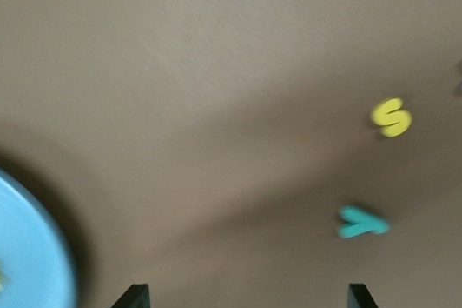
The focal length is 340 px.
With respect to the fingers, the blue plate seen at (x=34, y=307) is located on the left.
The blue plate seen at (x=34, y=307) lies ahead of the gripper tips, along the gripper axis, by 3.8 inches.
